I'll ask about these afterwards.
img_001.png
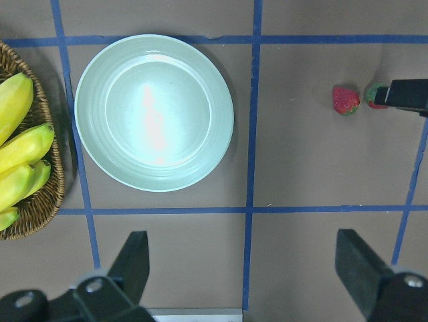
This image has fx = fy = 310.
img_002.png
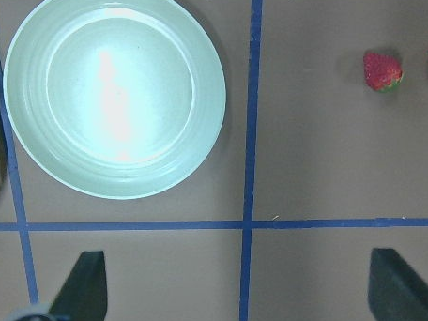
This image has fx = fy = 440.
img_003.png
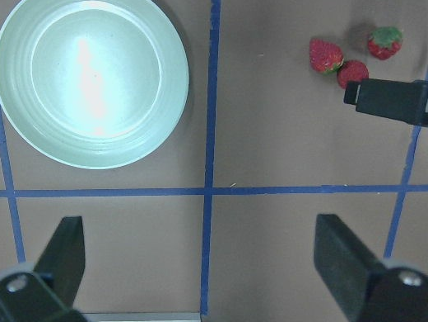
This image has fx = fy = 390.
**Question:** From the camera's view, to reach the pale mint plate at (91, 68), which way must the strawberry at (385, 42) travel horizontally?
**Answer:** left

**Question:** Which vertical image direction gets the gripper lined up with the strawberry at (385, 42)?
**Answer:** up

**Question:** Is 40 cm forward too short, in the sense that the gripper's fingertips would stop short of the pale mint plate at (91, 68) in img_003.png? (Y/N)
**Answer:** N

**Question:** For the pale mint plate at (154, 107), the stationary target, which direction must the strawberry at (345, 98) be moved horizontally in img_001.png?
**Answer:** left

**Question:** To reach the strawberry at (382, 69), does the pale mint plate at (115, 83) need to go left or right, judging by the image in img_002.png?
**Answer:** right

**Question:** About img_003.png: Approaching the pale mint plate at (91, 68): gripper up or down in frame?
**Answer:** up

